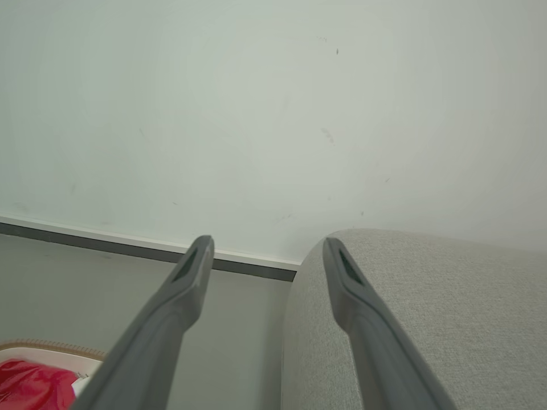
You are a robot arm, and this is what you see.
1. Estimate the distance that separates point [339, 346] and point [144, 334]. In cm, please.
26.4 cm.
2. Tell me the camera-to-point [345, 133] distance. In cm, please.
62.6 cm.
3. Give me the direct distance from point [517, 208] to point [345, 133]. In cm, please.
47.5 cm.
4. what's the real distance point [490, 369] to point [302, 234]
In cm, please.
53.7 cm.
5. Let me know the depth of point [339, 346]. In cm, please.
27.9 cm.
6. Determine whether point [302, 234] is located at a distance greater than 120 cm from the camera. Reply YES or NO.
NO.
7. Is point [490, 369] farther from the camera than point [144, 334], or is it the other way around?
Point [490, 369].
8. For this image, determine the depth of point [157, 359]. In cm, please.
6.3 cm.
